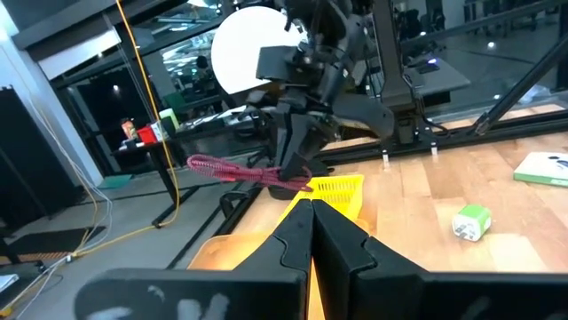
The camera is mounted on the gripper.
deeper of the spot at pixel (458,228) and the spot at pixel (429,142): the spot at pixel (429,142)
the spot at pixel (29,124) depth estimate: 3.79 m
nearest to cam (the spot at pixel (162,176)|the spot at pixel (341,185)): the spot at pixel (341,185)
